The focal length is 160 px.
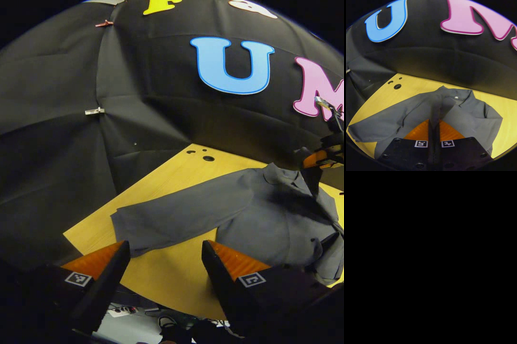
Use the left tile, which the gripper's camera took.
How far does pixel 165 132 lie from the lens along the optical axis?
794 millimetres

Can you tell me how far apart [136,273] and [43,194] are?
0.625 metres

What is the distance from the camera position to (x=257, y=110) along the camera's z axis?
497 millimetres

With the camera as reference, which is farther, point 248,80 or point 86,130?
point 86,130

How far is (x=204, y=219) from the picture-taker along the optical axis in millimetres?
343

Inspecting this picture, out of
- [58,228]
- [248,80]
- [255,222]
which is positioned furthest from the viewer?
[58,228]

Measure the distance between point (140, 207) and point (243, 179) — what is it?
0.376m

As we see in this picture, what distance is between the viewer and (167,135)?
0.802 m

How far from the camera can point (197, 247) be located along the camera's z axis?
0.276m

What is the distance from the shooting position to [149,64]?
0.553 m

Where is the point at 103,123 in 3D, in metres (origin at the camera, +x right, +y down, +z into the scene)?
(-0.333, -0.268, 0.658)

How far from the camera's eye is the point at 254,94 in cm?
45.5

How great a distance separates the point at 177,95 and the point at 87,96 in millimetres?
423

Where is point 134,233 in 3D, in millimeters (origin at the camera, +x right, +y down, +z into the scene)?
(-78, 148, 295)

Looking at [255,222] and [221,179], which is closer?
[255,222]

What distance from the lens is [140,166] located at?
0.864 meters

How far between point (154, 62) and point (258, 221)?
0.807 metres

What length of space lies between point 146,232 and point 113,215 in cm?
8.8

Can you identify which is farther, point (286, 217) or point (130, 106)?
point (130, 106)

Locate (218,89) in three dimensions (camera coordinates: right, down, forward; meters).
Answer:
(0.189, -0.378, 0.511)

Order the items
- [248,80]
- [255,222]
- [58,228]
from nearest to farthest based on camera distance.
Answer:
[255,222], [248,80], [58,228]

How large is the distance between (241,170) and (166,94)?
1.716ft

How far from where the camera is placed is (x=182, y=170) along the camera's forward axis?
22.63 inches
